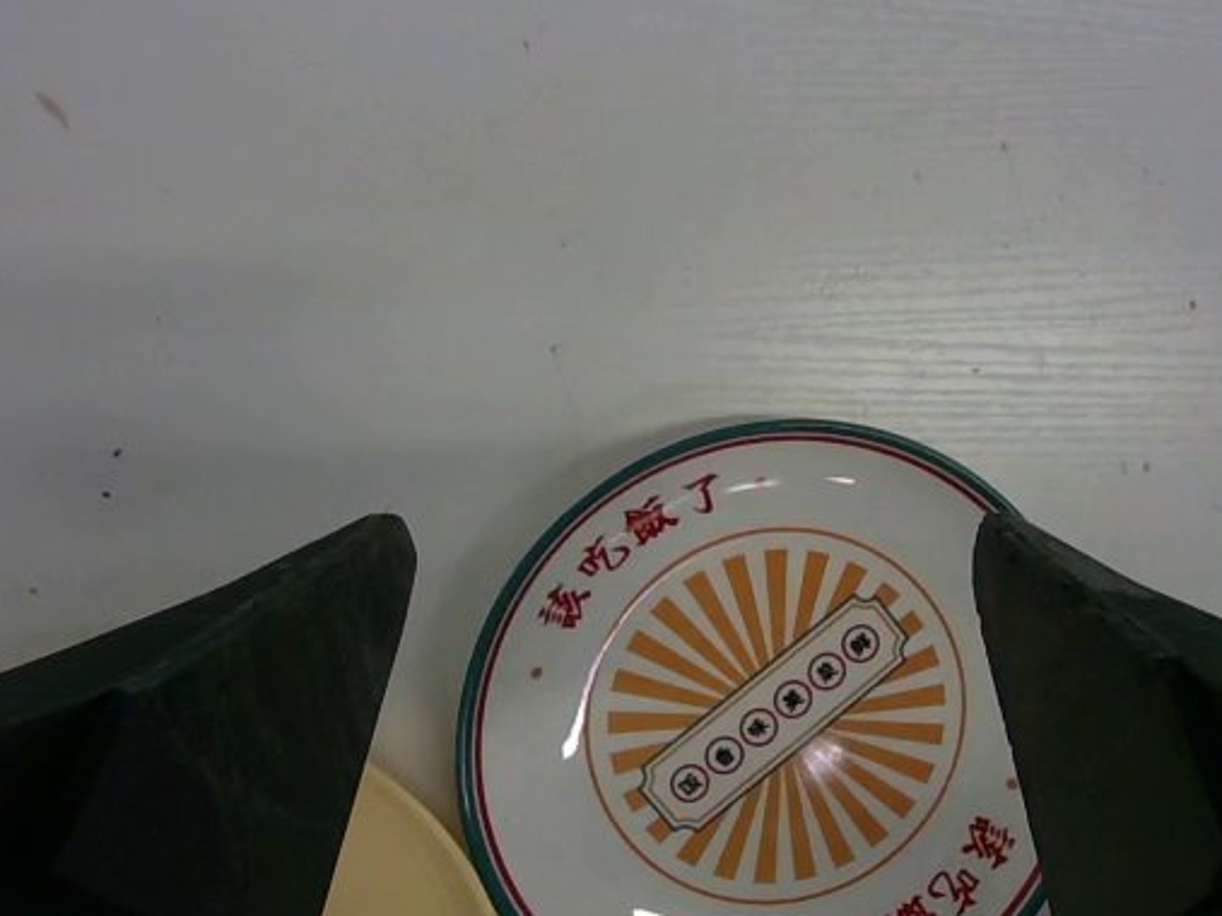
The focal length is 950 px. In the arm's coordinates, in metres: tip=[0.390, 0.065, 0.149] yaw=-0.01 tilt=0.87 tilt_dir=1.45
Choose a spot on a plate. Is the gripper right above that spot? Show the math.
Plate: pixel (741, 777)
Going straight down, the gripper lands at: (644, 477)
Error right in the picture ≈ 0.032 m
Error up in the picture ≈ -0.098 m
Picture right, in the arm's axes = (cos(yaw), sin(yaw)) = (cos(-0.01), sin(-0.01)) = (1.000, -0.010)
Picture up, in the arm's axes = (-sin(yaw), cos(yaw)) = (0.010, 1.000)
Move = error right × picture right + error up × picture up = 0.032 × (1.000, -0.010) + (-0.098) × (0.010, 1.000) = (0.031, -0.098) m
Target = tip + move = (0.390, 0.065) + (0.031, -0.098) = (0.421, -0.033) m
Distance to move = √(0.031² + (-0.098)²) = 0.103 m
Lined up (within 0.02 m)? 0.103 ≥ 0.02, so no
